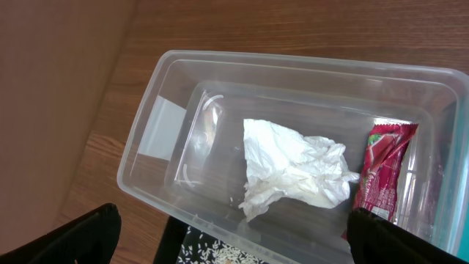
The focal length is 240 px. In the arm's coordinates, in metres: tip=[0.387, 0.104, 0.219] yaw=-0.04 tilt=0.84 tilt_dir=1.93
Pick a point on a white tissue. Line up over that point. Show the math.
White tissue: pixel (297, 169)
Going straight down, the gripper lands at: (305, 210)
Error right in the picture ≈ -0.001 m
Error up in the picture ≈ 0.045 m
Picture right, in the arm's axes = (cos(yaw), sin(yaw)) = (cos(-0.04), sin(-0.04)) = (0.999, -0.040)
Picture up, in the arm's axes = (-sin(yaw), cos(yaw)) = (0.040, 0.999)
Move = error right × picture right + error up × picture up = -0.001 × (0.999, -0.040) + 0.045 × (0.040, 0.999) = (0.001, 0.045) m
Goal = tip + move = (0.387, 0.104) + (0.001, 0.045) = (0.388, 0.149) m
Length of the move = √(0.001² + 0.045²) = 0.045 m
Lined up to begin with (within 0.02 m)? 0.045 ≥ 0.02, so no
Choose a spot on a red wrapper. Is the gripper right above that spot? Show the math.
Red wrapper: pixel (390, 138)
Going straight down, the gripper lands at: (305, 210)
Error right in the picture ≈ 0.097 m
Error up in the picture ≈ 0.075 m
Picture right, in the arm's axes = (cos(yaw), sin(yaw)) = (cos(-0.04), sin(-0.04)) = (0.999, -0.040)
Picture up, in the arm's axes = (-sin(yaw), cos(yaw)) = (0.040, 0.999)
Move = error right × picture right + error up × picture up = 0.097 × (0.999, -0.040) + 0.075 × (0.040, 0.999) = (0.100, 0.071) m
Goal = tip + move = (0.387, 0.104) + (0.100, 0.071) = (0.487, 0.175) m
Length of the move = √(0.100² + 0.071²) = 0.123 m
Lined up (within 0.02 m)? 0.123 ≥ 0.02, so no
